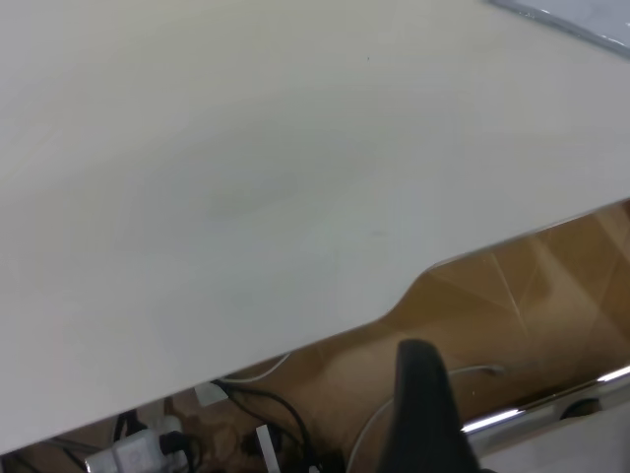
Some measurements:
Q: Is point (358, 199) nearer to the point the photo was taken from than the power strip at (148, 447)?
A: Yes.
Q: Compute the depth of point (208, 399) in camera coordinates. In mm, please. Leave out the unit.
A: 1280
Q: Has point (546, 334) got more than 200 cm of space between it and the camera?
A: No.
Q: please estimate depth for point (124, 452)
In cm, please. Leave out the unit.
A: 119.1
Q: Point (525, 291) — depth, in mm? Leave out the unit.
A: 1325
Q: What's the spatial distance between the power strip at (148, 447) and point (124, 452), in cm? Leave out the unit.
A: 4.5
